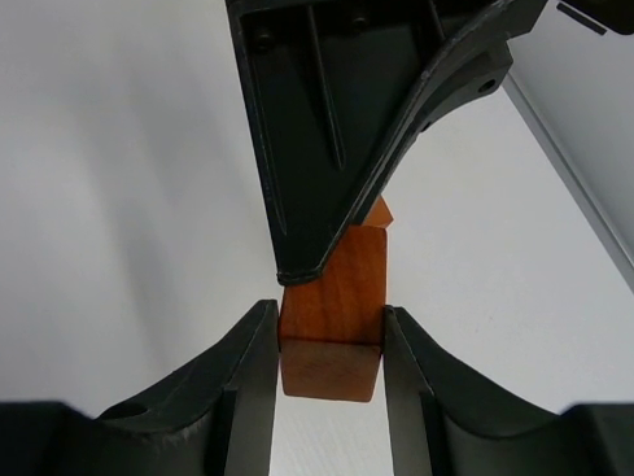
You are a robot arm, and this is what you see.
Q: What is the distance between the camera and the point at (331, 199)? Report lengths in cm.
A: The depth of the point at (331, 199) is 14.9 cm.
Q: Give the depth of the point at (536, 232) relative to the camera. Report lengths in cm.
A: The distance from the camera to the point at (536, 232) comes out to 56.0 cm.
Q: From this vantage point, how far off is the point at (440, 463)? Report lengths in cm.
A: The point at (440, 463) is at a depth of 6.7 cm.
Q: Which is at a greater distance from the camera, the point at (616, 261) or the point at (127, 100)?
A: Of the point at (616, 261) and the point at (127, 100), the more distant from the viewpoint is the point at (616, 261).
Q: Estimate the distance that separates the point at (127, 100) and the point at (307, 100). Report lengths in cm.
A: The distance from the point at (127, 100) to the point at (307, 100) is 37.6 cm.
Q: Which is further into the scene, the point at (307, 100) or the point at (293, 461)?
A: In this photo, of the point at (307, 100) and the point at (293, 461), the more distant one is the point at (293, 461).
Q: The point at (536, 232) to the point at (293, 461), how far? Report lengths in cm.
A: The distance of the point at (536, 232) from the point at (293, 461) is about 36.0 cm.
